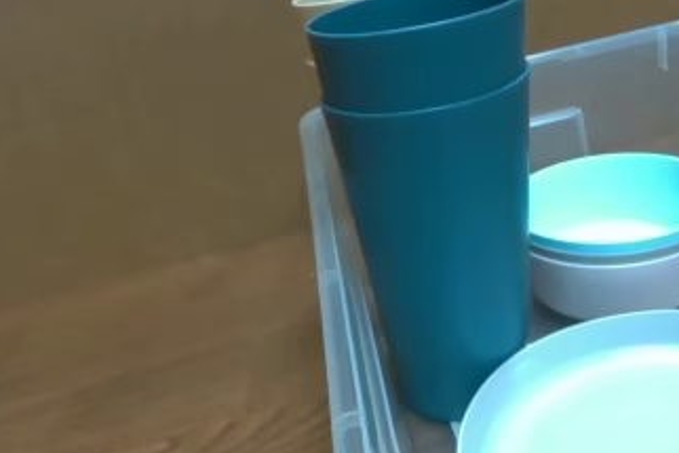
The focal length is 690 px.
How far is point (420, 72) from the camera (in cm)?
24.8
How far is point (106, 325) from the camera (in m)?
0.54
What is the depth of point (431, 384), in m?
0.34
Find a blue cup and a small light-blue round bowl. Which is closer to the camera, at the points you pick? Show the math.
Blue cup: pixel (418, 47), depth ≈ 24.3 cm
Small light-blue round bowl: pixel (621, 203), depth ≈ 43.7 cm
Depths: 24.3 < 43.7
Closer: blue cup
